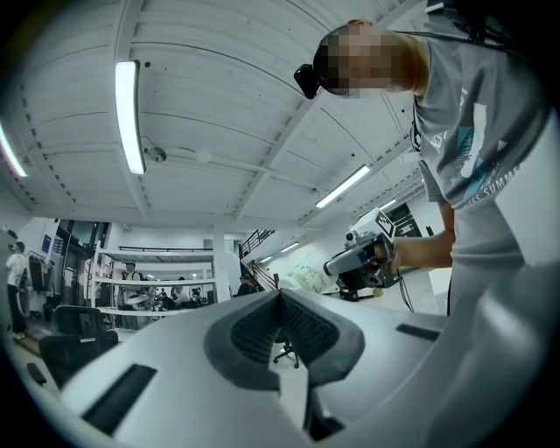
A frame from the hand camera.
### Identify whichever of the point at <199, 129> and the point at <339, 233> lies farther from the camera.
point at <339, 233>

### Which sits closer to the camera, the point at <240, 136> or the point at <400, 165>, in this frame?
point at <240, 136>

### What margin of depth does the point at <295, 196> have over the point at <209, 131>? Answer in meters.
1.94

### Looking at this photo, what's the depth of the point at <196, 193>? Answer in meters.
2.32

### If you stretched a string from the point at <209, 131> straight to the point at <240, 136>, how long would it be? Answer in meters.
0.41

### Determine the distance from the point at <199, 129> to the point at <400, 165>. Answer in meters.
4.71

